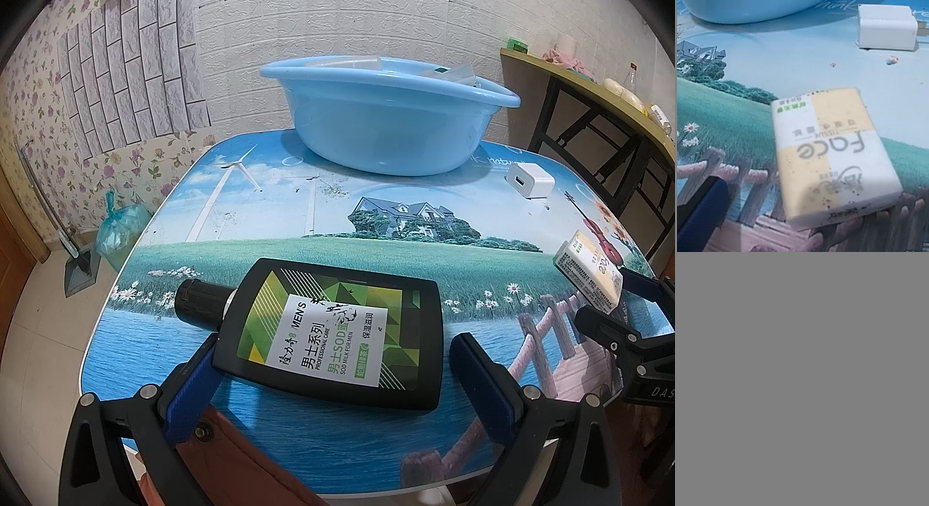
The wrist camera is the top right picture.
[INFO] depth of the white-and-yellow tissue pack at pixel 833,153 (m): 0.10
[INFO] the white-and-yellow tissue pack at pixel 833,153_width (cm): 5
